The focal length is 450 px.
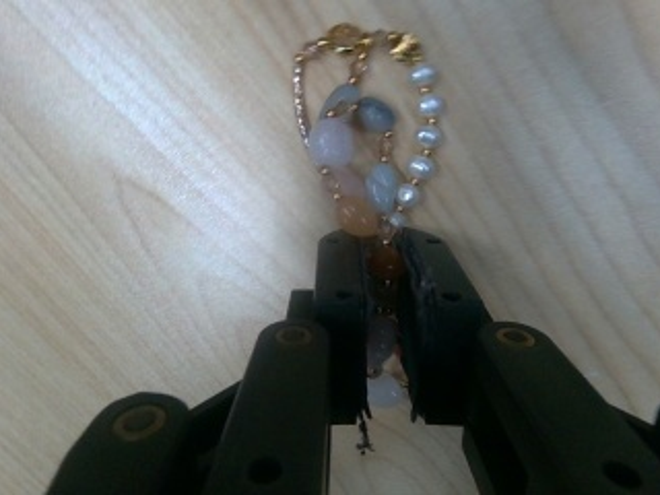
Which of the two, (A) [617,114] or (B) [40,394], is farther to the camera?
(B) [40,394]

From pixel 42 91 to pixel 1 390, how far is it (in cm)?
8.3

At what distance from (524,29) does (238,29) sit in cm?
6.5

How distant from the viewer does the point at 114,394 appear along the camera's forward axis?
0.125 metres

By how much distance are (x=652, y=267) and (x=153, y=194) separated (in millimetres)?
126

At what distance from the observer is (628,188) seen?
0.351 feet

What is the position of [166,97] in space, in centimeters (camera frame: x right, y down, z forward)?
(-3.9, -3.5, 10.6)

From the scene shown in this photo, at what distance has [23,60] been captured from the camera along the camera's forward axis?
0.106 metres

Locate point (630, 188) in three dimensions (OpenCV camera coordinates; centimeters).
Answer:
(7.2, -1.4, 10.7)

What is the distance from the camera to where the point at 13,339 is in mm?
122

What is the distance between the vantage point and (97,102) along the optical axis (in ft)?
0.351

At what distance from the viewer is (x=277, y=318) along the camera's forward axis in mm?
118

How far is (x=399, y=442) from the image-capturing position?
0.411ft

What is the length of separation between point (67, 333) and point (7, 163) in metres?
0.046

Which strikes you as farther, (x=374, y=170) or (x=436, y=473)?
(x=436, y=473)

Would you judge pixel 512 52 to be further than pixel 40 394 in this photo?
No

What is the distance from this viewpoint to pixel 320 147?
4.12 inches
